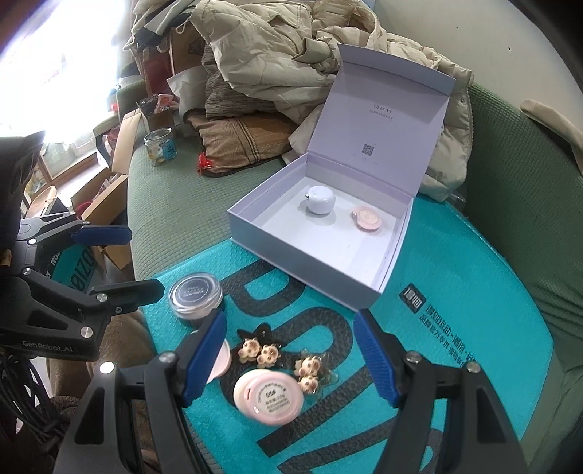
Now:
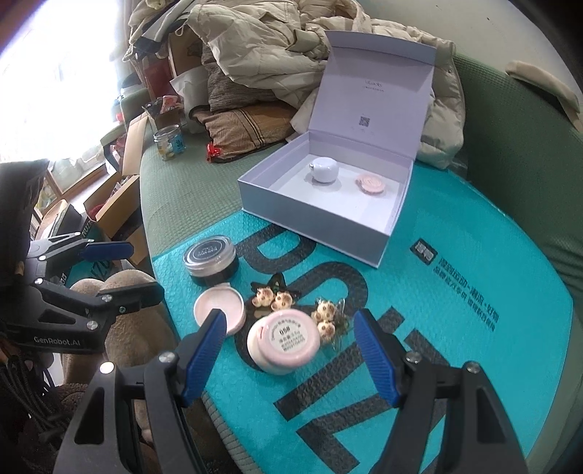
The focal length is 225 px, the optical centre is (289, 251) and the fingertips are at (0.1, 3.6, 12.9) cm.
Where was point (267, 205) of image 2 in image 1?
[256, 240]
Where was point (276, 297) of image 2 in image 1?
[262, 350]
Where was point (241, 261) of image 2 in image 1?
[227, 300]
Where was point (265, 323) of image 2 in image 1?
[252, 385]
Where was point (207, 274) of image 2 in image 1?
[193, 318]
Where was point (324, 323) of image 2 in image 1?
[308, 379]
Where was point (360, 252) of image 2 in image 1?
[348, 299]
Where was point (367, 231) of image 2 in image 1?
[355, 283]
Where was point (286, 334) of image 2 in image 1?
[272, 396]
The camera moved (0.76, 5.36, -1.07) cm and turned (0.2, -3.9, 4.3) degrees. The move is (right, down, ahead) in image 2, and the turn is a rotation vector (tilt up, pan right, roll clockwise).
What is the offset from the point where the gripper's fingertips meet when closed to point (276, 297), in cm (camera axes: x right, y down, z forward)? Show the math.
In image 1: (262, 350)
Lens distortion: too large to triangulate
Depth ≈ 21.2 cm
Right of the camera = (x - centre x) · depth / focal length = (276 - 289) · 21.2 / 225 = -1.2 cm
Down from the camera = (y - centre y) · depth / focal length = (297 - 251) · 21.2 / 225 = 4.3 cm
Offset = (right, down, depth) - fingertips = (-1.2, 4.3, 21.2) - (0.1, 3.6, 12.9) = (-1.3, 0.7, 8.3) cm
If I closed now, would that point be between the fingertips? no
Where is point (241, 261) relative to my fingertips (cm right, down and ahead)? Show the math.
In image 1: (227, 300)
Lens distortion: small
Corrected for the turn = (227, 300) rotated by (-0.2, 3.9, -4.3) degrees = (247, 304)
Shift in y = 304 - 261 = 43 px
Pixels from centre = 304 - 251 = 53 px
Depth = (focal length · move down - pixels from centre · move ahead) / shift = (225 · 5.36 - 53 · (-1.07)) / 43 = (1206 - (-56.71)) / 43 = 1262.71 / 43 = 29.4 cm
Right of the camera ≈ -6.5 cm
Down from the camera ≈ 1.4 cm
Offset = (right, down, depth) - fingertips = (-6.5, 1.4, 29.4) - (0.1, 3.6, 12.9) = (-6.6, -2.2, 16.5) cm
If I closed now, would that point be between the fingertips? no
